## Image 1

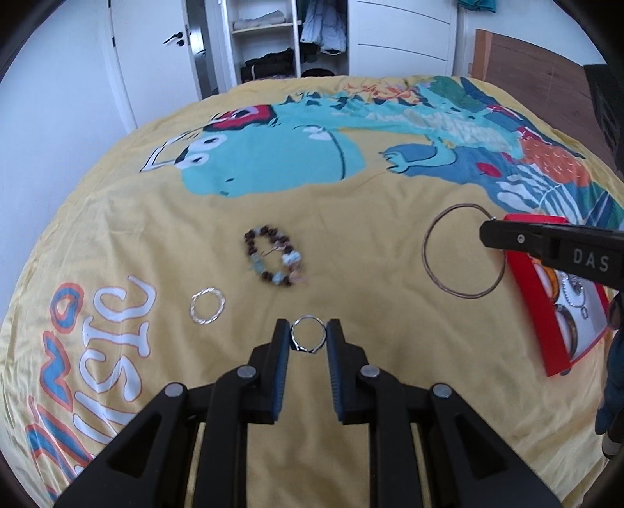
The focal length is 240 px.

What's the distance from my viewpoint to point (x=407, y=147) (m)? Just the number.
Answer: 0.378
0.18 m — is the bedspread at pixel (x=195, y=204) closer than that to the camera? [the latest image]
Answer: no
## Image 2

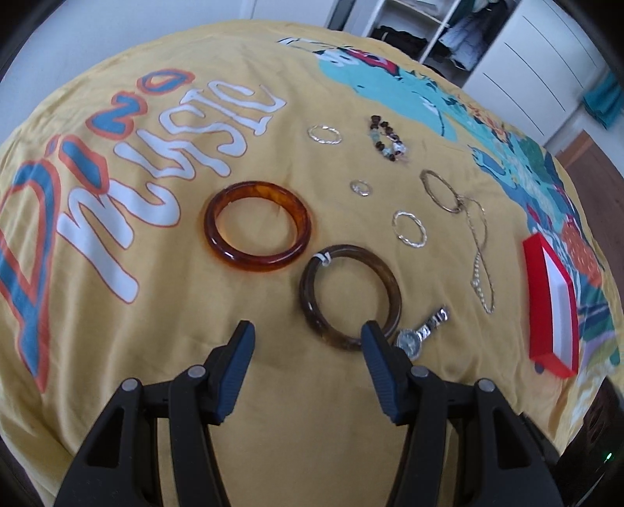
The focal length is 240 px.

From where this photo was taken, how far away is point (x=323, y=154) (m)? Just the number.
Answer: 0.220
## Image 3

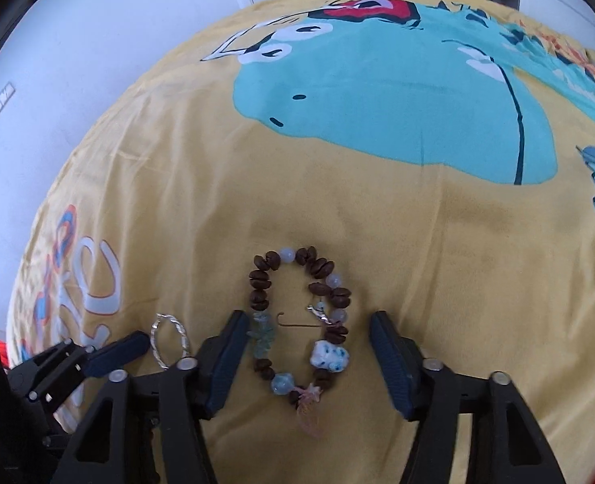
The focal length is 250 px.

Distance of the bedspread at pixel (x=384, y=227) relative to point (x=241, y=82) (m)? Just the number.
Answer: 0.212
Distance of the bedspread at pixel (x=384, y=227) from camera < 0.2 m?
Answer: yes
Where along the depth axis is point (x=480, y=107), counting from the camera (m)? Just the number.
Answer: 0.132
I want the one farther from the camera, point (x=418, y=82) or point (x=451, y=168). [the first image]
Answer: point (x=418, y=82)
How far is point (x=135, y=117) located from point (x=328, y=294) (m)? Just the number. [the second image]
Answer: 0.267
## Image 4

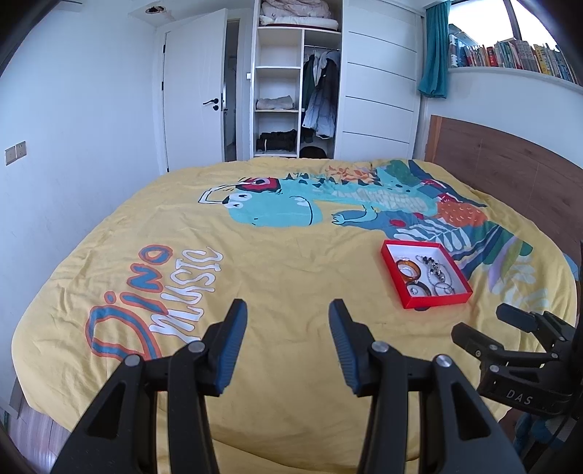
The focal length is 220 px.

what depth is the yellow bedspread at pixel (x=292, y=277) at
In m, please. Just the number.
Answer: 0.495
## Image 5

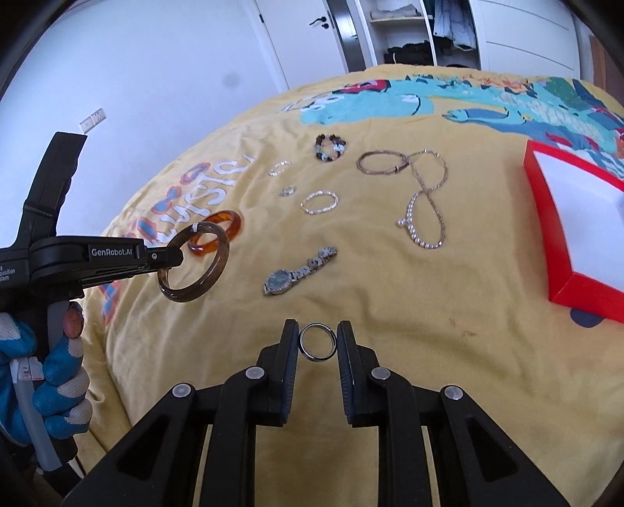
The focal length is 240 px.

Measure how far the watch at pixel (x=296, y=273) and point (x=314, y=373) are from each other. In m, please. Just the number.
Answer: 0.088
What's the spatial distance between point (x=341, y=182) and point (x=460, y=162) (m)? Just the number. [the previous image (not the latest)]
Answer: 0.906
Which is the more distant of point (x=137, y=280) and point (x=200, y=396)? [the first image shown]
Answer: point (x=137, y=280)
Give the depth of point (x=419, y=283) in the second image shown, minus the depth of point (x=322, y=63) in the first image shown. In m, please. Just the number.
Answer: -1.141
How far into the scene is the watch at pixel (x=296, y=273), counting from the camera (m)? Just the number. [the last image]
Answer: 0.203
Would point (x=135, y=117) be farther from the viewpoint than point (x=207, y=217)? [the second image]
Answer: yes
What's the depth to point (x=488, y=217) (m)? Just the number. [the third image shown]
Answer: 0.098
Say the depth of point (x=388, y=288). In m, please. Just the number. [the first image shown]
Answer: 0.221
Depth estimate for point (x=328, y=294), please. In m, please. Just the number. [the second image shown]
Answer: 0.155
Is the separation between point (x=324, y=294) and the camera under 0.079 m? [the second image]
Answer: no
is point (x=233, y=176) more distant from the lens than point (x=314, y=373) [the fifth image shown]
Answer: yes
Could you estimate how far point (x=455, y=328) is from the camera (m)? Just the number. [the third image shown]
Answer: 0.088
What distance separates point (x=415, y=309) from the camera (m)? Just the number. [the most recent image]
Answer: 0.152
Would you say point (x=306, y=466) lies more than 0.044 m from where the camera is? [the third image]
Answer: yes
